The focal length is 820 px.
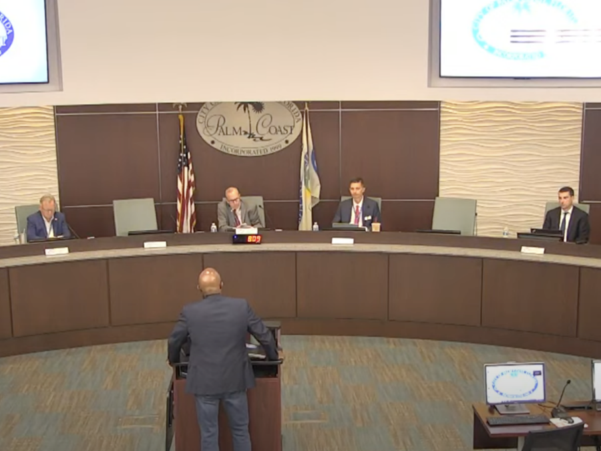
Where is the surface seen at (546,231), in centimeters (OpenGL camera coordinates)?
(258, -6, -861)

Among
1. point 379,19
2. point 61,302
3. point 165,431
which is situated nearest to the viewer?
point 165,431

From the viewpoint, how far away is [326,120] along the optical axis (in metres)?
11.0

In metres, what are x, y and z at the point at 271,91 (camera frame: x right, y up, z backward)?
(-0.35, 1.63, -9.94)

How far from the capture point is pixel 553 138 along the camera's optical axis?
11019 millimetres

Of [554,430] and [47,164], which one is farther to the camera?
[47,164]

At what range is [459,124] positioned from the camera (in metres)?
11.0

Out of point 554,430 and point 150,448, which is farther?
point 150,448

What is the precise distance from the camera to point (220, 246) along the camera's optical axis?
8.65m

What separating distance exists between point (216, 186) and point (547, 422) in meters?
6.85

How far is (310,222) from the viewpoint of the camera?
36.0ft

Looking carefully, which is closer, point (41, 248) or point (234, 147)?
point (41, 248)

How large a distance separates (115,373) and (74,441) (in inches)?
58.4

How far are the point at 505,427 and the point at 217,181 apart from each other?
268 inches

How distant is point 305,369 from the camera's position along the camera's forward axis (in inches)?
304

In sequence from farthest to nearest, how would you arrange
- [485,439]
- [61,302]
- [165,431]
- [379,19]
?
[379,19] > [61,302] > [165,431] > [485,439]

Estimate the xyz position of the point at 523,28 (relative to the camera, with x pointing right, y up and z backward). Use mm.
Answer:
(2523, 2232, -9305)

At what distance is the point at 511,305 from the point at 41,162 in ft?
20.9

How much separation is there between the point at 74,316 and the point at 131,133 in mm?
3378

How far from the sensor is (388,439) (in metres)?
6.24

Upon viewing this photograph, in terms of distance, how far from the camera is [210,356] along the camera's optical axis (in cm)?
516

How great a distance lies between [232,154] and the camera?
11.0 m

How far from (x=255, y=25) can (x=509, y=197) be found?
4.20m
